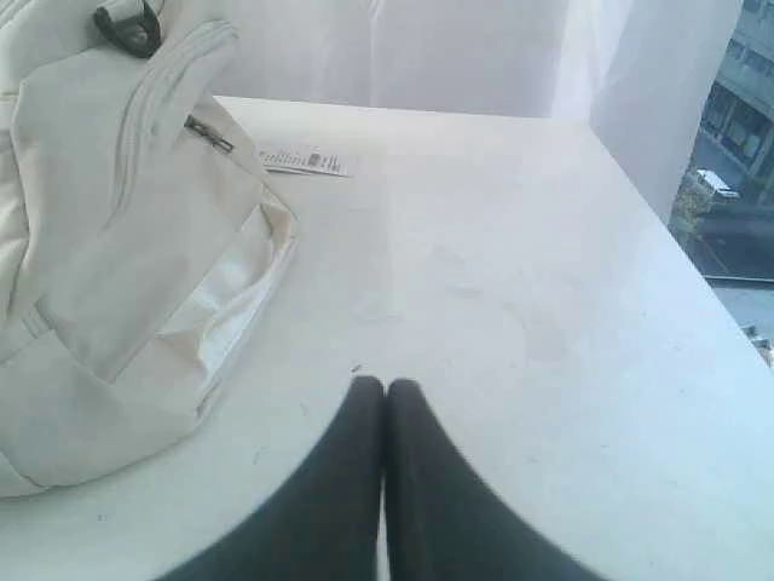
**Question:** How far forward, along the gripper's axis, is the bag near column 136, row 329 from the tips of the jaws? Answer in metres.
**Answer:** Looks like 0.186 metres.

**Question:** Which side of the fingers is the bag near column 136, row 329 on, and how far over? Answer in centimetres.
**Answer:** 13.0 centimetres left, more or less.

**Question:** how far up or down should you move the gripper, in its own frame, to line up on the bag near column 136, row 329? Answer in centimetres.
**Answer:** It's 7.1 centimetres down in the gripper's frame.

